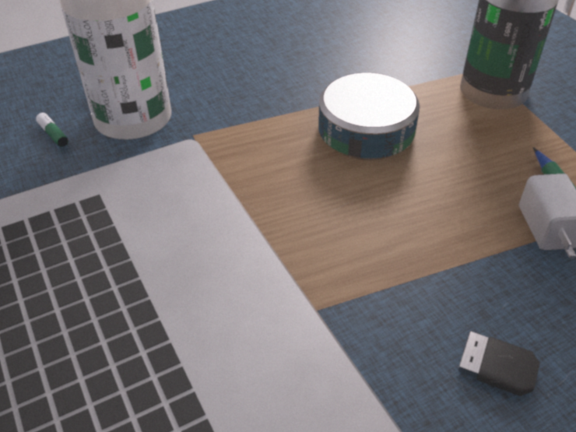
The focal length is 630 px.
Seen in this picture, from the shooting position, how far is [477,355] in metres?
0.382

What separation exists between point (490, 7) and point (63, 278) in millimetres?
398

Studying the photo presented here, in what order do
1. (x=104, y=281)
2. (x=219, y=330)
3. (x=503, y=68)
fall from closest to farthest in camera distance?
(x=219, y=330) < (x=104, y=281) < (x=503, y=68)

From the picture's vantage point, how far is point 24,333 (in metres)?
0.390

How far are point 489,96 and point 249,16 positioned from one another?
0.287m

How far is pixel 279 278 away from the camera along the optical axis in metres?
0.421

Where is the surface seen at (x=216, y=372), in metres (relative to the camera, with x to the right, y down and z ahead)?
(-0.043, 0.093, 0.370)

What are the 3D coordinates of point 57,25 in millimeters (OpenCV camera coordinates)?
(-954, -788, 2600)

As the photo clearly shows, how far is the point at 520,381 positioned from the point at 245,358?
0.536 feet

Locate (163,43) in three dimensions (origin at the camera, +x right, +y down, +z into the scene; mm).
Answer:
(-131, -181, 662)

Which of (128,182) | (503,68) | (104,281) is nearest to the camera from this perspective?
(104,281)

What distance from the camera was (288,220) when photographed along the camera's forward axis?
47.6cm

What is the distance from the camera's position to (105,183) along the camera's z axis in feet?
1.606

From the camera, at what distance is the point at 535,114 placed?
1.873ft

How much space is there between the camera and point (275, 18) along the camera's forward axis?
70.0 centimetres

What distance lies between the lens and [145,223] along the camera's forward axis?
45.9 centimetres

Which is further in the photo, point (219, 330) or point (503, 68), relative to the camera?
point (503, 68)

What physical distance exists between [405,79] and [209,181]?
0.238m

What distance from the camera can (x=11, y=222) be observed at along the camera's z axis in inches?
18.11

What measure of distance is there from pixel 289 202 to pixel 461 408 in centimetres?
20.2

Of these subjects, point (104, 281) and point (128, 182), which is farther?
point (128, 182)

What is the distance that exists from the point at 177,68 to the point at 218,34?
3.00 inches
